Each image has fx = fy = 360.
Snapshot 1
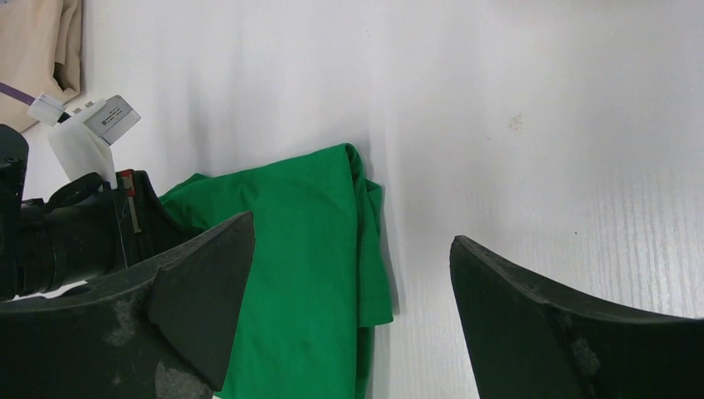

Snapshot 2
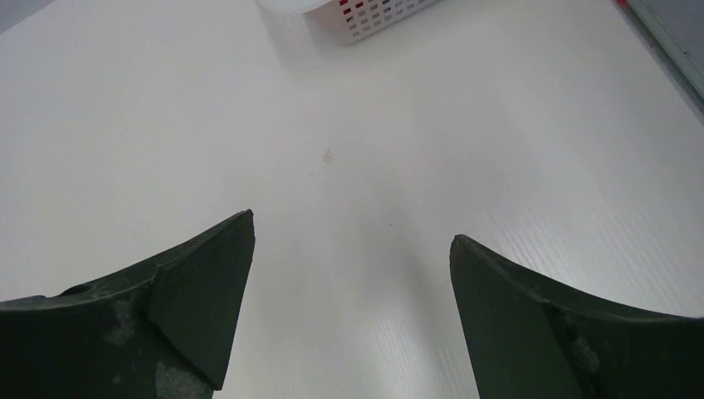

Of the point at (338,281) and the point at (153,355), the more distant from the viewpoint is the point at (338,281).
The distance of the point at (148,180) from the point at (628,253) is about 16.8 in.
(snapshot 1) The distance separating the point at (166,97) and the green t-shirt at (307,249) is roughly 11.3 in.
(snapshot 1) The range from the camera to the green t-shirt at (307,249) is 11.8 in.
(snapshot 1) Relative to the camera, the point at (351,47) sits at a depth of 12.6 in.
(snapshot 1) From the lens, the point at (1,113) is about 22.3 in away.
